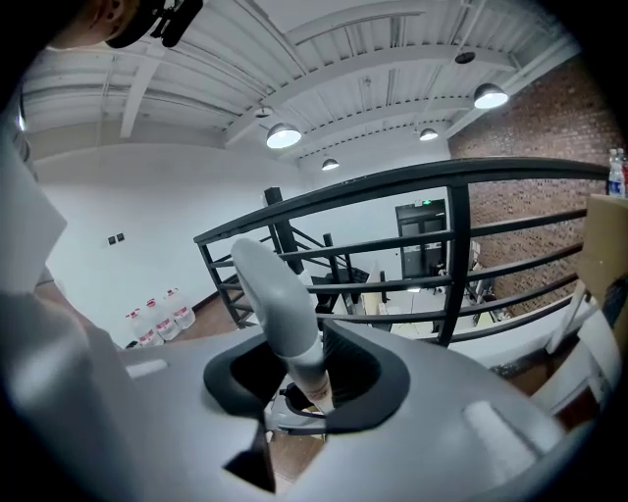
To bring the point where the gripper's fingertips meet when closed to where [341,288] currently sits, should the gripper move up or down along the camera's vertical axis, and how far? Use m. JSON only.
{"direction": "down", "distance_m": 0.124}

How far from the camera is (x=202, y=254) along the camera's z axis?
3.196 feet

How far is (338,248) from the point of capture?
1.808 ft

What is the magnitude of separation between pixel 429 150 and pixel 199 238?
6.44 meters

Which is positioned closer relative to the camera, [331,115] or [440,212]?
[331,115]

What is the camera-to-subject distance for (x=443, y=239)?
1.298 ft

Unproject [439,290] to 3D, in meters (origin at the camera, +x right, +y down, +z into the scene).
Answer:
(4.422, 1.508, 4.064)

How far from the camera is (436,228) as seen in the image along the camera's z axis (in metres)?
4.62

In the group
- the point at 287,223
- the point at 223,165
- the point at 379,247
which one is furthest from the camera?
the point at 223,165

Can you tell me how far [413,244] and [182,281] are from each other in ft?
8.62

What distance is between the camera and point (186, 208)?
1.87 metres

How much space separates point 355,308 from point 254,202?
14.006 feet

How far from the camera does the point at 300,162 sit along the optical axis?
543.7 centimetres

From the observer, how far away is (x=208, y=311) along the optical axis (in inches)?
70.97

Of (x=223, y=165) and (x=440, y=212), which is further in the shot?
(x=440, y=212)

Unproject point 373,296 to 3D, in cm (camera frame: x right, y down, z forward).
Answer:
(176.9, 140.5, 389.7)

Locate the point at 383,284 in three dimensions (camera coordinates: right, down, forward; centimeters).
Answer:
(28.6, 15.0, 54.3)

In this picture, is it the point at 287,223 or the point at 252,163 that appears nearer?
the point at 287,223

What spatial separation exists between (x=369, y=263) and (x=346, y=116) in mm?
4975

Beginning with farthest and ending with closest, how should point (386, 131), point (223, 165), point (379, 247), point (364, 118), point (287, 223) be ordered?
point (386, 131), point (364, 118), point (223, 165), point (287, 223), point (379, 247)

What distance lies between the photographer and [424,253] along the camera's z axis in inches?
201.57

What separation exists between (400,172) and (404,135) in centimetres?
576.8

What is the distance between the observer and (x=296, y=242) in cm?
213.5

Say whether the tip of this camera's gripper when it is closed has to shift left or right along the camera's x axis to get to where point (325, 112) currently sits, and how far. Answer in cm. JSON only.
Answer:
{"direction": "right", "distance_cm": 33.4}

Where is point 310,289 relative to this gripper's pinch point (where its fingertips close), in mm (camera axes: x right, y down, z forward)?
(6, 146, 568)

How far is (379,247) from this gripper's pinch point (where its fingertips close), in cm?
46.0

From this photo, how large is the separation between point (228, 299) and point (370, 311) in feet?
11.96
